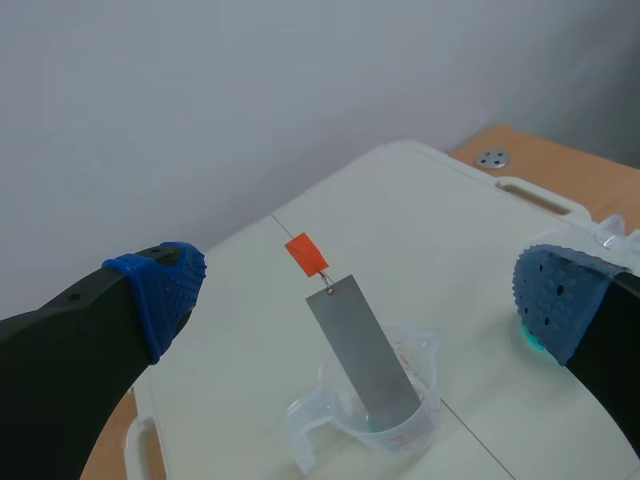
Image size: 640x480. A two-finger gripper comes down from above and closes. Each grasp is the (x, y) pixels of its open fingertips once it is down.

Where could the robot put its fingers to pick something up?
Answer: [[294, 286], [333, 257]]

